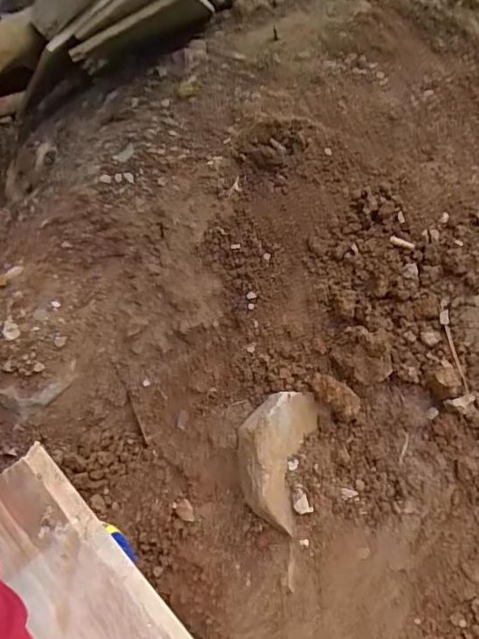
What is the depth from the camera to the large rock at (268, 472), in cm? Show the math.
Edge pixels: (302, 392), (273, 525)
Actual span across the line of sight ≈ 15.2 cm
Span in pixels = sqrt((302 - 273)^2 + (525 - 392)^2) = 136 px
Focal length ≈ 510 px
Distance = focal length * actual span / span in pixels = 510 * 15.2 / 136 = 57.0 cm
